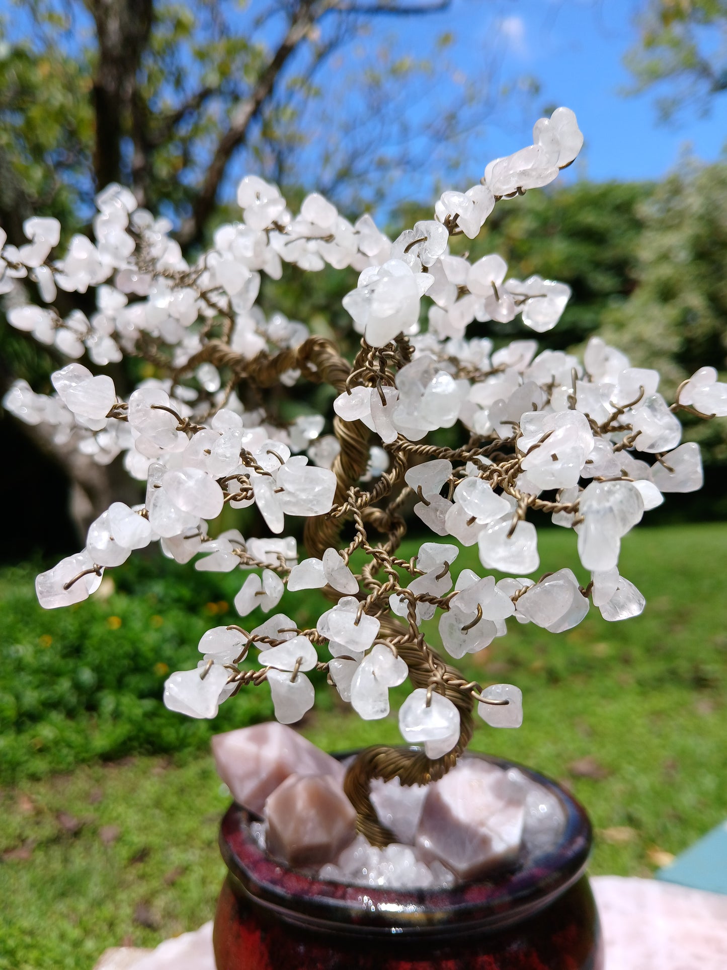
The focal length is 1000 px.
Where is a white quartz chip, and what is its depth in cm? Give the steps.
Location: (429, 722)
Endpoints: (409, 694), (451, 750)
Apparent size = sqrt((451 - 409)**2 + (750 - 694)**2) = 70 px
Physical size ~ 1.2 cm
Distance = focal length * physical size / apparent size = 1000 * 1.2 / 70 = 17.1 cm
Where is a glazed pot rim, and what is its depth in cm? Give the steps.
Location: (408, 903)
Endpoints: (234, 889), (582, 871)
Apparent size = sqrt((582 - 234)**2 + (889 - 871)**2) = 348 px
Physical size ~ 7.0 cm
Distance = focal length * physical size / apparent size = 1000 * 7.0 / 348 = 20.1 cm
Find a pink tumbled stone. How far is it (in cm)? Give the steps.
Location: (267, 761)
Endpoints: (215, 762), (339, 761)
Apparent size = sqrt((339 - 215)**2 + (762 - 761)**2) = 124 px
Physical size ~ 3.1 cm
Distance = focal length * physical size / apparent size = 1000 * 3.1 / 124 = 25.0 cm
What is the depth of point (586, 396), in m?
0.217
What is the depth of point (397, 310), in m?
0.176
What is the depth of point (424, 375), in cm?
18.2
